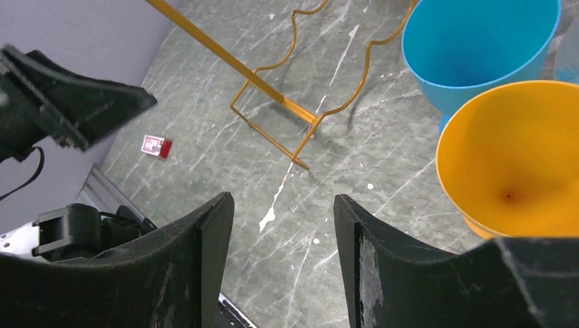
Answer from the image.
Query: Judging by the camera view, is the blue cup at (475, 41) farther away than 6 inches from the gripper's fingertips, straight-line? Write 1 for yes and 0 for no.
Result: 1
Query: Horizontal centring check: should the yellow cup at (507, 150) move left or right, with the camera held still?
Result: Left
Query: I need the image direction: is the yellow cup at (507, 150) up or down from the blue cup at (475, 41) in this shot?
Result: Down
